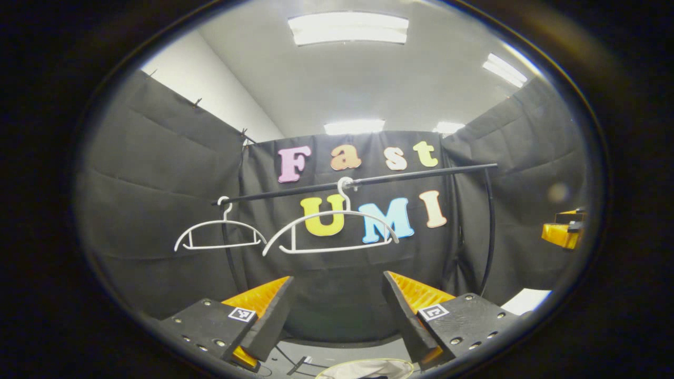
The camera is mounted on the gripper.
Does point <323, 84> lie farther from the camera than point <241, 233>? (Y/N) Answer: Y
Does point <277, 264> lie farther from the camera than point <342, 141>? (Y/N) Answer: N
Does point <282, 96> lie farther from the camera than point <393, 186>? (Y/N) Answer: Y
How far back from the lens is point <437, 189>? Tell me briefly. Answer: Estimated at 1028 millimeters.
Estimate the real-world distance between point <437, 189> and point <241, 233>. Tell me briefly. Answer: It comes to 1466 millimeters.
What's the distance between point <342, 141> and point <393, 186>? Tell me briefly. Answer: Around 570 millimeters, point to point.
